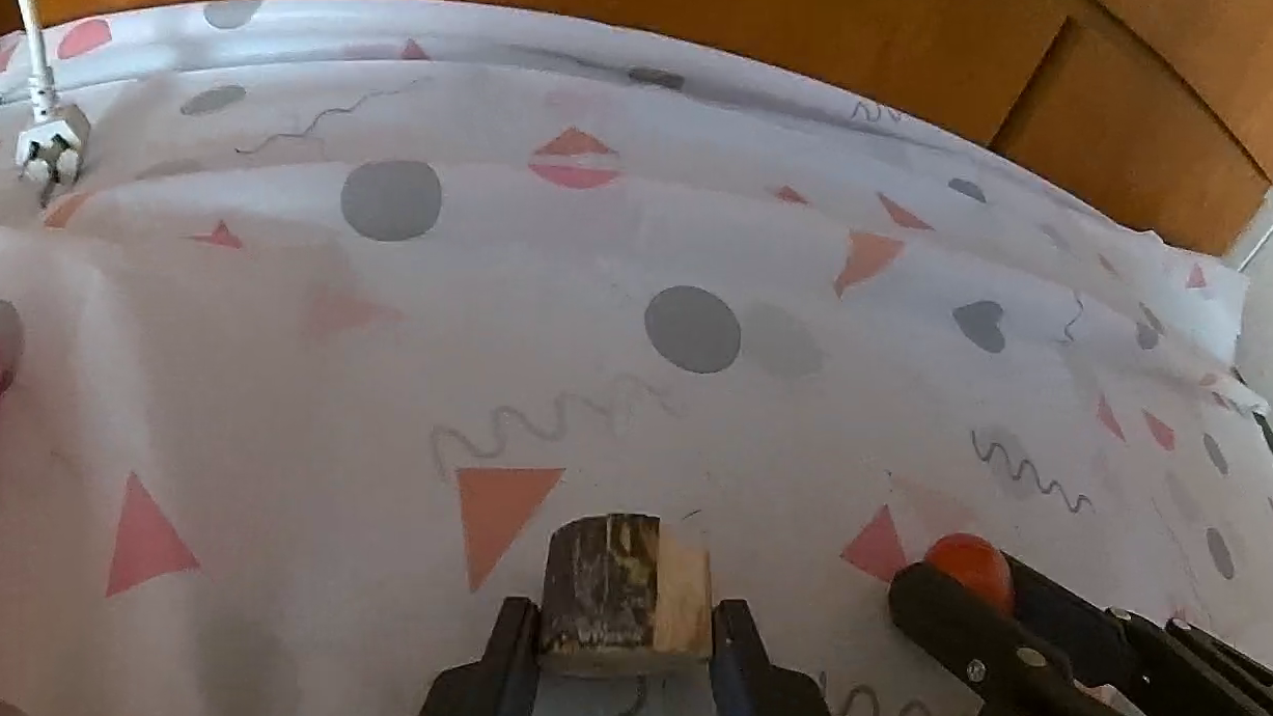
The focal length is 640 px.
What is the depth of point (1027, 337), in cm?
24.7
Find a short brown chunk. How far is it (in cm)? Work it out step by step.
Pixel: (617, 587)
Opposite edges: (542, 595), (711, 595)
Span in the image = 711 − 542 = 169 px
Actual span ≈ 2.9 cm
Distance = focal length × actual span ÷ span in the image = 640 × 2.9 ÷ 169 = 11.0 cm
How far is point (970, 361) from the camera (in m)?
0.228
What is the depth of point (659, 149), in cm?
24.7
